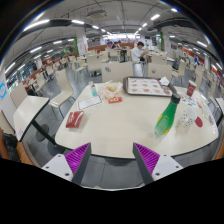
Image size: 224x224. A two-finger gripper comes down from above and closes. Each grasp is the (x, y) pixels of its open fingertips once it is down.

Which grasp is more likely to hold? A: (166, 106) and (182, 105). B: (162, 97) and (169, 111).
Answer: A

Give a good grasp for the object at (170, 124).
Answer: [[165, 105], [183, 107]]

